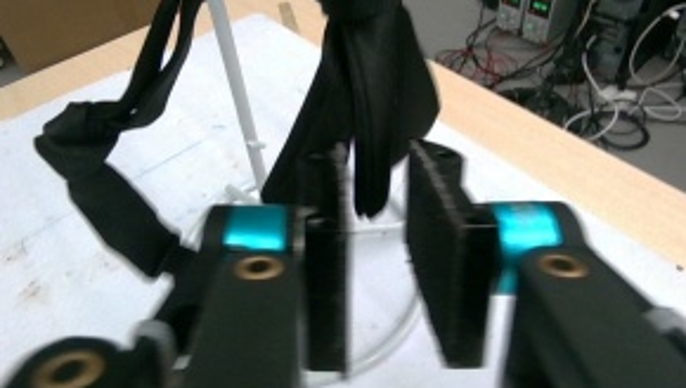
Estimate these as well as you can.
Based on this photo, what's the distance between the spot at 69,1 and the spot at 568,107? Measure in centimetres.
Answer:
Approx. 157 centimetres.
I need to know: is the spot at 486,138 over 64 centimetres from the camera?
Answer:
No.
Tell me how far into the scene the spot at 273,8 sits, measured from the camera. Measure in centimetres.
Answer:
Approx. 53 centimetres.
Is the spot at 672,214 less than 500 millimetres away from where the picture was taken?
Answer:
Yes.
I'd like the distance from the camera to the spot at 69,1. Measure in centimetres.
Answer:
Approx. 162 centimetres.
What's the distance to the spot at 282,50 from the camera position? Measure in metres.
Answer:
Approx. 0.43 metres.
